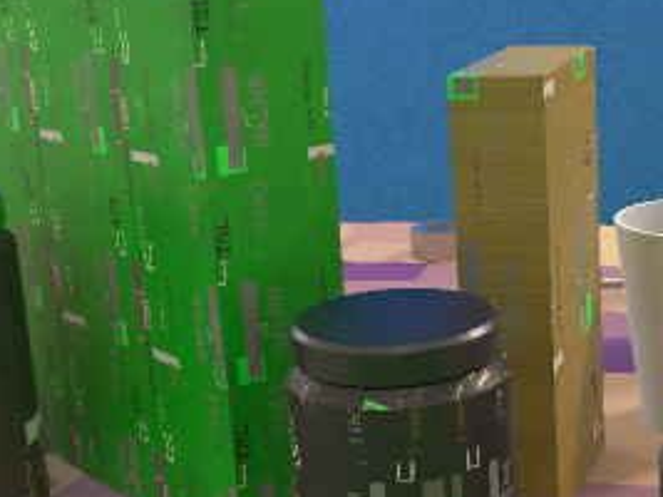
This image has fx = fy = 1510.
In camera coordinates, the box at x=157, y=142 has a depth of 58 cm.
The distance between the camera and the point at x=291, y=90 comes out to 57 cm.
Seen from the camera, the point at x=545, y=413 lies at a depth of 60 cm.
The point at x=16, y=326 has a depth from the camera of 64 cm.
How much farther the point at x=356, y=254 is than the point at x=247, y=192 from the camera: 49 cm.
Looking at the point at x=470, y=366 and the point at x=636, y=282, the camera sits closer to the point at x=470, y=366.
